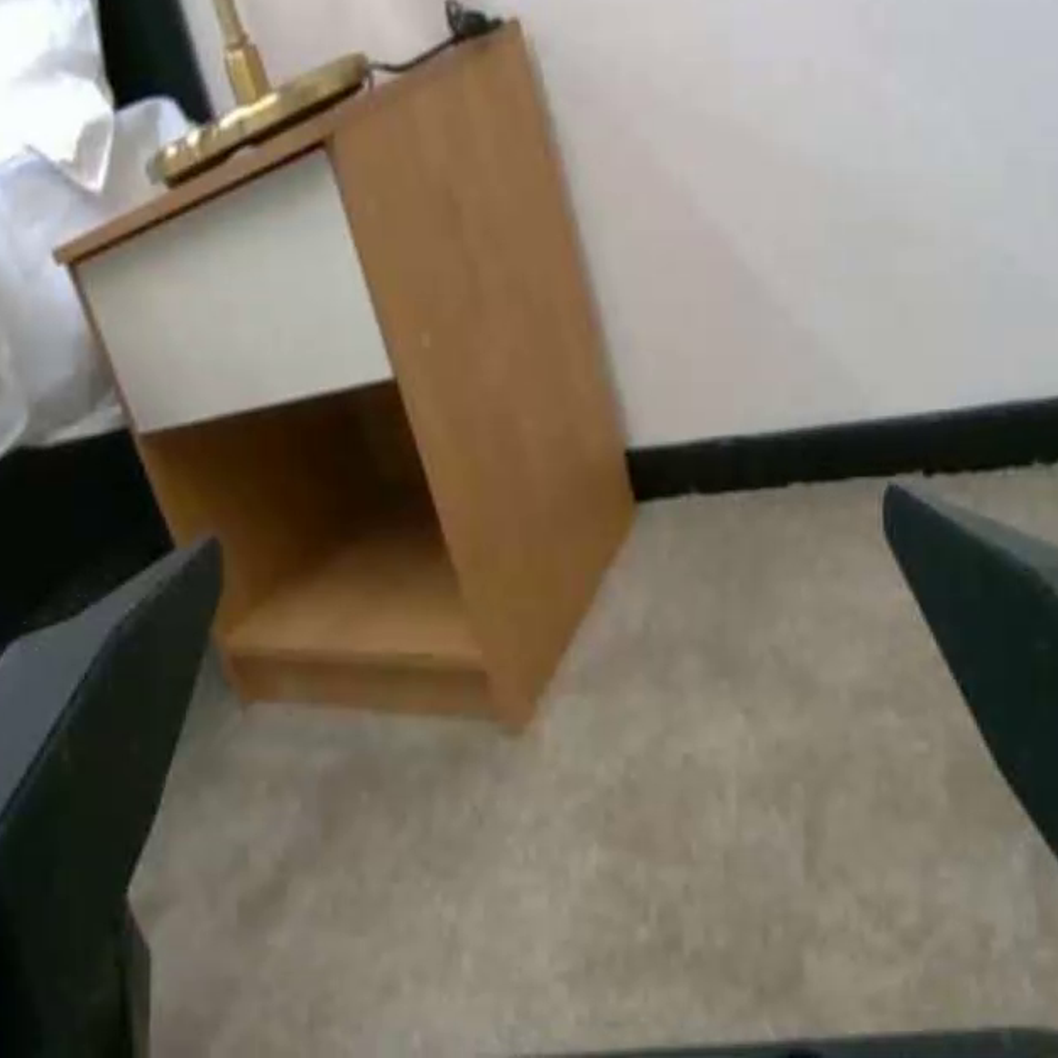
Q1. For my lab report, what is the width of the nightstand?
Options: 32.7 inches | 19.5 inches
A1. 19.5 inches

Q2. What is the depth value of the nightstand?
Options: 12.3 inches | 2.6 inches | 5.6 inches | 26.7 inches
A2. 26.7 inches

